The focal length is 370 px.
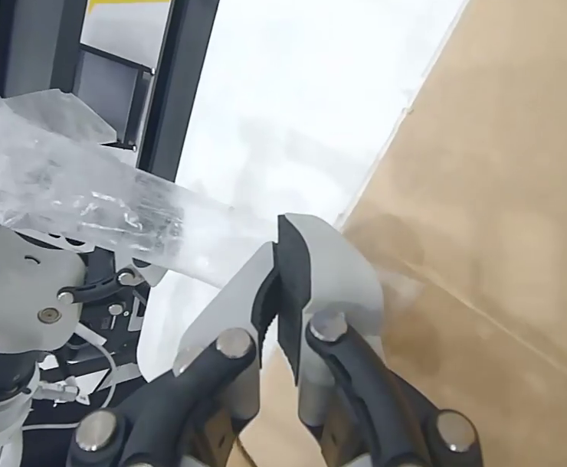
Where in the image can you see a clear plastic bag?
[66,186]

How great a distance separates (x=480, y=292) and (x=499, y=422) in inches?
1.47

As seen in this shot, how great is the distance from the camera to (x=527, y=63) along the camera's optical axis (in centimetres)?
9.4

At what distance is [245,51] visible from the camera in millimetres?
387

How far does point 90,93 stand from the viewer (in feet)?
5.142

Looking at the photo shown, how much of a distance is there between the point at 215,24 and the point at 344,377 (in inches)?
17.40

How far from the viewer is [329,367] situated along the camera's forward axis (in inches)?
3.04

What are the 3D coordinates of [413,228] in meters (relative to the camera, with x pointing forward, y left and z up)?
(0.117, -0.041, 0.001)

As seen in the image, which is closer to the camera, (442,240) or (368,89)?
(442,240)

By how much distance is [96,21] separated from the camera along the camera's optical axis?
5.784 feet

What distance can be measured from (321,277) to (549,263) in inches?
2.42

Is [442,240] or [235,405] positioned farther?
[442,240]

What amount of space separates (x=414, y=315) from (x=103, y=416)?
8.9 cm

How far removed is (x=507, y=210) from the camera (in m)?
0.100

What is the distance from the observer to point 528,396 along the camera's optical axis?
0.326ft

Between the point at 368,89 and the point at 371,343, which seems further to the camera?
the point at 368,89

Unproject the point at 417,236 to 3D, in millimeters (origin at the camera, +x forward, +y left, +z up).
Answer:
(116, -43, -2)

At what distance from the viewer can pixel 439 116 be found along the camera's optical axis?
11.0cm
